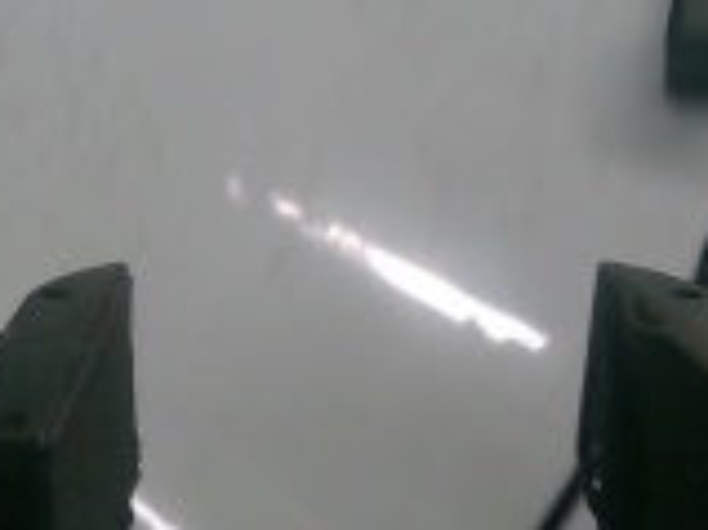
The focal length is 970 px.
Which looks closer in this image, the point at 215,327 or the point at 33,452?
the point at 33,452

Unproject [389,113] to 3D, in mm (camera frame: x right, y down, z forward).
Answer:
(8, -34, 219)

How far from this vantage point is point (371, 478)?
195 millimetres

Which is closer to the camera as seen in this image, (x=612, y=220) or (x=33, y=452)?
(x=33, y=452)

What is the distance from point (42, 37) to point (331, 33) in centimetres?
8.5

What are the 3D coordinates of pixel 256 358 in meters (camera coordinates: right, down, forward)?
(-0.022, 0.020, 0.210)

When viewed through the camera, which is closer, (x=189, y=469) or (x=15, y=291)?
(x=189, y=469)

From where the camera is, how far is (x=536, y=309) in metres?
0.196

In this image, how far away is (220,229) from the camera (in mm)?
223

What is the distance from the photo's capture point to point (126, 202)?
0.766ft

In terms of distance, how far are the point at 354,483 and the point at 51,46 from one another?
0.476ft

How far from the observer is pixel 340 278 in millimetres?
210

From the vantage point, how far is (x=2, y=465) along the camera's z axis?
0.070 meters

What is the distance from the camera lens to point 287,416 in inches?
8.04

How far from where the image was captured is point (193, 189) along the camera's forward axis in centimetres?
22.9

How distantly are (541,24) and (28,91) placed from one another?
134mm

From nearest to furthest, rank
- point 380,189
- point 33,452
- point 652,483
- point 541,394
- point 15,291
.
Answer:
point 33,452
point 652,483
point 541,394
point 380,189
point 15,291

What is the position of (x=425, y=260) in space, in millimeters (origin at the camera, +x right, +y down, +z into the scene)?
(15, -1, 206)

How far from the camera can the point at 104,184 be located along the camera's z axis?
9.36 inches

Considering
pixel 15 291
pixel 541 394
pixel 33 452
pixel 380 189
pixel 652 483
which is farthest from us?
pixel 15 291

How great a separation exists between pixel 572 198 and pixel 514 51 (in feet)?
0.121

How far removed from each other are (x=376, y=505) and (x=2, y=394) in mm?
127

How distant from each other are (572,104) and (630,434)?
124 millimetres
